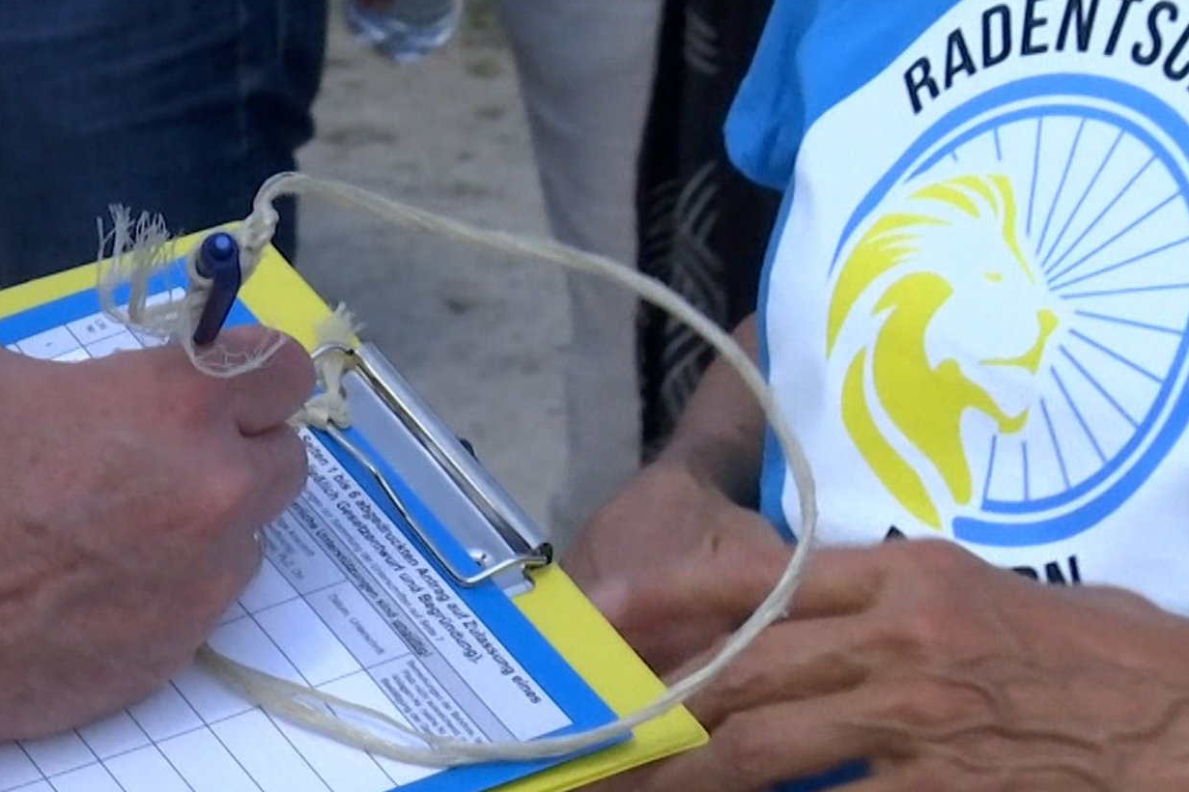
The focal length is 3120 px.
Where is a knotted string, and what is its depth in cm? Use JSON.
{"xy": [343, 714], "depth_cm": 92.3}
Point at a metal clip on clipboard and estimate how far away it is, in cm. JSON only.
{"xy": [436, 478], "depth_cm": 99.7}
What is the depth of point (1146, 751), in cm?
96.0
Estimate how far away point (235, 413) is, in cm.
97.2
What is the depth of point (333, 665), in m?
0.946
